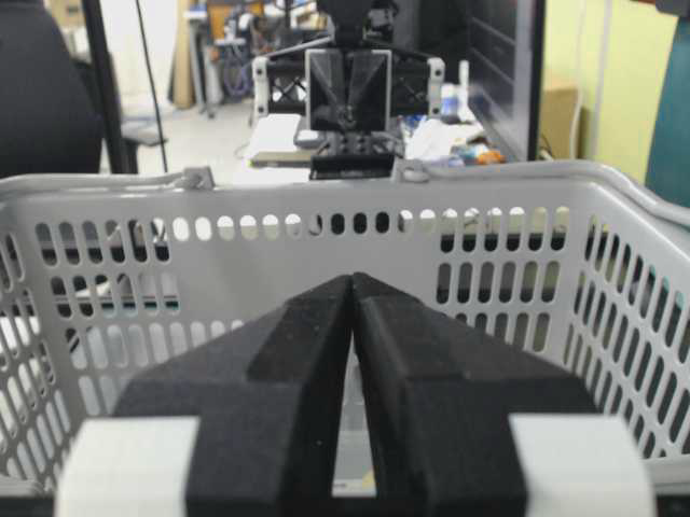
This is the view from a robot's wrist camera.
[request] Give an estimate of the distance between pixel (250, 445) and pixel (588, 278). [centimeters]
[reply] My estimate is 40.8 cm.
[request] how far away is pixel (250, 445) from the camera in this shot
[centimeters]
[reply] It's about 7.9 cm away.
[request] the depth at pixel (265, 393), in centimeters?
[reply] Close to 8.5 cm.
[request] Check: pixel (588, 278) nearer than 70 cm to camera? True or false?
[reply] True.
